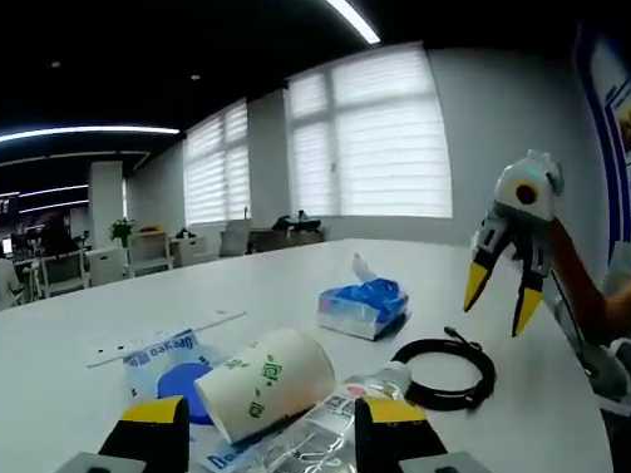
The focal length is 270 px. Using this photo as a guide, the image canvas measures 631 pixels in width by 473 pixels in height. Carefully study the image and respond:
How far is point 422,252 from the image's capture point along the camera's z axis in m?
1.186

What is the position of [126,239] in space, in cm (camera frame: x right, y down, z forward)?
(-210.9, -4.5, 244.9)

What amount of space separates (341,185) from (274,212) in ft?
2.937

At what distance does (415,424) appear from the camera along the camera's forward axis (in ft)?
0.251

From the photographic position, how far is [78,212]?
3.948 meters

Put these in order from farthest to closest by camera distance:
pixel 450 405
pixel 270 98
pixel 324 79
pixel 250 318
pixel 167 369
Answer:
pixel 270 98 > pixel 324 79 > pixel 250 318 > pixel 167 369 > pixel 450 405

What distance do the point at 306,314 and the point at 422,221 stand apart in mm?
1990

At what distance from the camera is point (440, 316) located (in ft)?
1.373

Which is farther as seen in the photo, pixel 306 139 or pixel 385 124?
pixel 306 139

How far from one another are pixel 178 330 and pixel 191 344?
4.14 inches

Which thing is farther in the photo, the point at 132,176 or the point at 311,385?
the point at 132,176

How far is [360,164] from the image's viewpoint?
247.8 cm

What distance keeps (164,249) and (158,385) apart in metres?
2.803

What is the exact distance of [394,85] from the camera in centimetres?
220.8

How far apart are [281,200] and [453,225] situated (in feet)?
5.997

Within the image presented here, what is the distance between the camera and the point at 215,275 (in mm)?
800

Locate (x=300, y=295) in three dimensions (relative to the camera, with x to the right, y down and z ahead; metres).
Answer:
(-0.032, 0.128, 0.570)

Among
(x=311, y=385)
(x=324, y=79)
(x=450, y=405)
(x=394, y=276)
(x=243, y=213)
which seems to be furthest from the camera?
(x=243, y=213)

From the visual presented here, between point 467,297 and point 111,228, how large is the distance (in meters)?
3.655

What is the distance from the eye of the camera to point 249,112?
3171 millimetres

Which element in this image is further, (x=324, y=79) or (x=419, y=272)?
(x=324, y=79)

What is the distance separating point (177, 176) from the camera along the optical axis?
4.243 meters

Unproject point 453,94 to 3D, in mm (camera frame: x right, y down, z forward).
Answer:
(1264, -1302, 1902)
